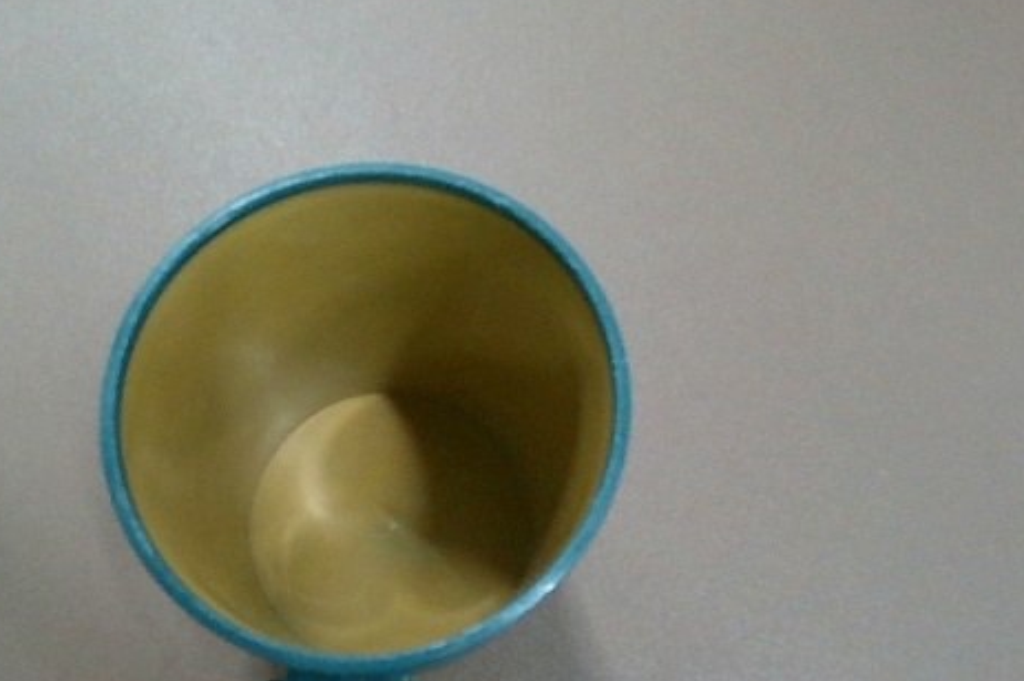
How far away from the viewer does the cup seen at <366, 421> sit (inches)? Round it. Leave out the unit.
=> 9
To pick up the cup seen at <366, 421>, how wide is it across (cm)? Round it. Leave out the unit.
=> 7
